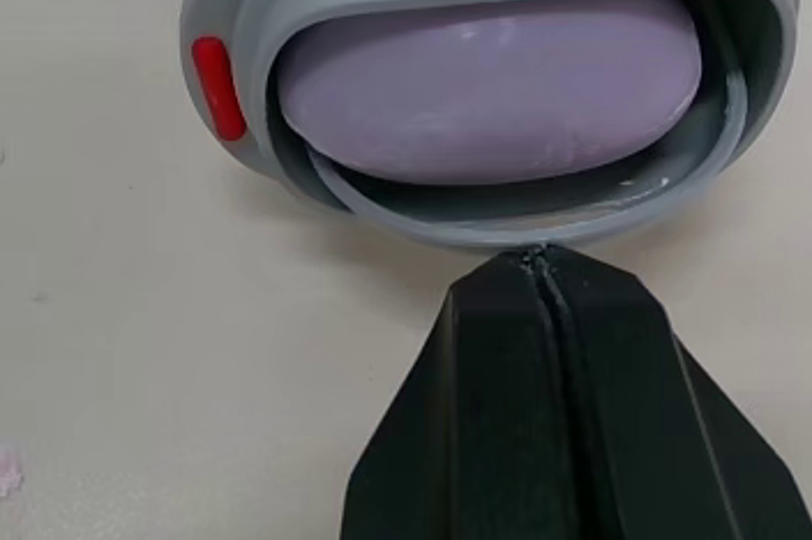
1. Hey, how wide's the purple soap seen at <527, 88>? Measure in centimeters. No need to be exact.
~2 centimeters
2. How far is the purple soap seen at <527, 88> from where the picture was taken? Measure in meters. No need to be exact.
~0.10 meters
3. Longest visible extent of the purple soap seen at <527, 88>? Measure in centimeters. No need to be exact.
~5 centimeters
